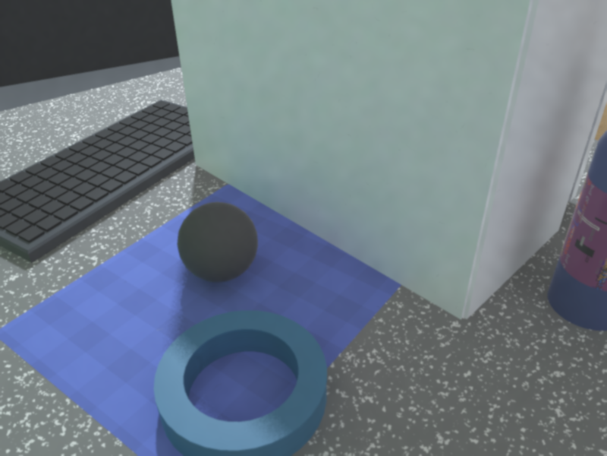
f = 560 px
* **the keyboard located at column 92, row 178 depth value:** 58.2 cm
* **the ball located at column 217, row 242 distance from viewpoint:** 43.3 cm
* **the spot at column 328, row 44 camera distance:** 41.0 cm
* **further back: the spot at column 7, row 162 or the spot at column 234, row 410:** The spot at column 7, row 162
